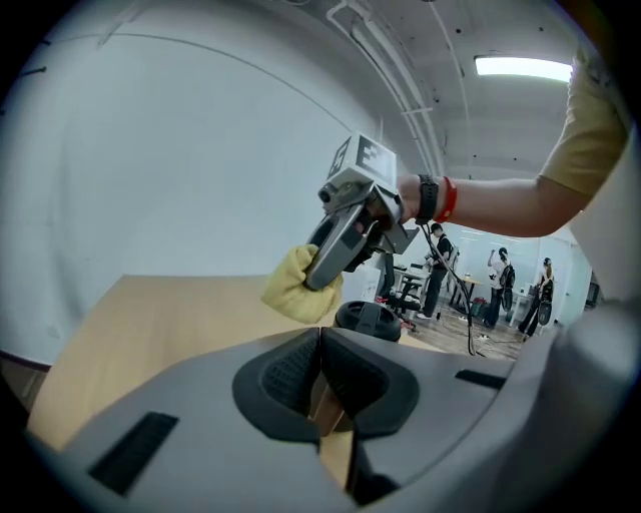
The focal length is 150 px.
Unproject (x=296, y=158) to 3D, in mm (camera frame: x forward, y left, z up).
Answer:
(1118, 215, 787)

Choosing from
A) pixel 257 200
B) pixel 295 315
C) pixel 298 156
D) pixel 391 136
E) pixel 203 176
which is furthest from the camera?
pixel 391 136

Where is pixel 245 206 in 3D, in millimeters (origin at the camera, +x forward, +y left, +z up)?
(916, 511, 313)

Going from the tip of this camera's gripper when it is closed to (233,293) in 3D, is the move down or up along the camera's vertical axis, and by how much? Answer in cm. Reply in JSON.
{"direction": "down", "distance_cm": 13.6}

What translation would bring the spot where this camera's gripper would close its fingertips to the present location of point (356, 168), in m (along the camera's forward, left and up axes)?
(0.023, -0.024, 0.136)

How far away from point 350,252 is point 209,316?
1.794ft

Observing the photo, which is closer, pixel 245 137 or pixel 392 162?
pixel 392 162

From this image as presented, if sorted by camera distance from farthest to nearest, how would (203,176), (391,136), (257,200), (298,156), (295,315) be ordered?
1. (391,136)
2. (298,156)
3. (257,200)
4. (203,176)
5. (295,315)

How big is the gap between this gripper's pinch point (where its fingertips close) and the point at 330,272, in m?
0.046

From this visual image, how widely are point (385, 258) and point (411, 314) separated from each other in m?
1.338

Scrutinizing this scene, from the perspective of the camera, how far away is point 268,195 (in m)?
1.016

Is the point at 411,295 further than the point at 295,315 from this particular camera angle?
Yes

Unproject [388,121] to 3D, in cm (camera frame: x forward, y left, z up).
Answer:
(209.2, -118.0, 240.3)

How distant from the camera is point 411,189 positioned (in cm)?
18.5

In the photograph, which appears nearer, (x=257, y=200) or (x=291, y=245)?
(x=257, y=200)

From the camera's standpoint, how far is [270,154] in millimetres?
965

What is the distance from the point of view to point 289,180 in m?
1.113

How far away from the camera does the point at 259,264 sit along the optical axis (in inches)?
41.25

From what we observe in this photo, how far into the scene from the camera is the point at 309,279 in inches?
5.35

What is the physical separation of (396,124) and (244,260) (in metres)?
3.559

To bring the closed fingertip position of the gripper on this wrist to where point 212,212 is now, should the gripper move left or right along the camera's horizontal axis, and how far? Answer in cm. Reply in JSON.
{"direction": "left", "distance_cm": 67.2}

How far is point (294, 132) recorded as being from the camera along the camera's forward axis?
1.056 meters

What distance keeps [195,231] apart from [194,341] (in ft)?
2.249

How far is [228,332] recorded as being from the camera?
379mm

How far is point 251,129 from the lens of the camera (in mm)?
827

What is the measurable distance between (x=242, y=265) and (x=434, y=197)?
1.061 meters

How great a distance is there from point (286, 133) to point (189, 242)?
1.069 m
